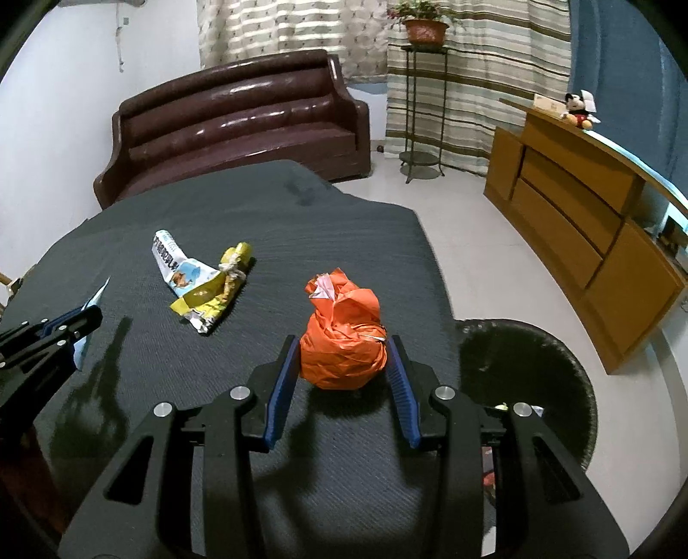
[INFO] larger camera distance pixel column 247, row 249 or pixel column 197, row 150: pixel column 197, row 150
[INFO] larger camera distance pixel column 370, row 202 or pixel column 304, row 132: pixel column 304, row 132
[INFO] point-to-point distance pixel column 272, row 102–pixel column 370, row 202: 1.81 m
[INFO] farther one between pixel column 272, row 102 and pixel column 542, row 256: pixel column 272, row 102
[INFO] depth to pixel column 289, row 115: 1.56 m
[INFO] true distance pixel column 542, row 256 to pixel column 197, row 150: 2.16 m
